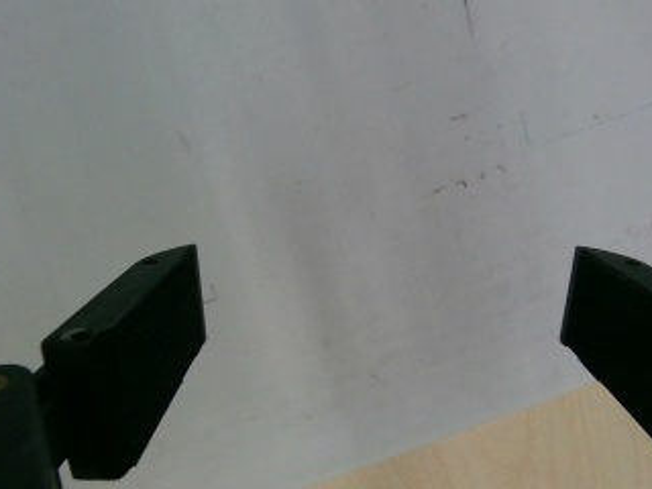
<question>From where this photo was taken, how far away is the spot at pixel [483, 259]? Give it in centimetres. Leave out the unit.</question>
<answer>19.6</answer>
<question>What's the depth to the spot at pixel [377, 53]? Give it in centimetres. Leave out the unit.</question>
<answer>17.7</answer>
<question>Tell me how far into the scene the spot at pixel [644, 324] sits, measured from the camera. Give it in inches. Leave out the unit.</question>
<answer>2.9</answer>
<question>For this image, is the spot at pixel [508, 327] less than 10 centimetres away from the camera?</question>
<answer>Nope.</answer>
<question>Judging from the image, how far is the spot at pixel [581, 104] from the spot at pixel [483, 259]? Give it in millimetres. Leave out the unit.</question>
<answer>79</answer>
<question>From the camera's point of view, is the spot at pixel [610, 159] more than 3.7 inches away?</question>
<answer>Yep.</answer>
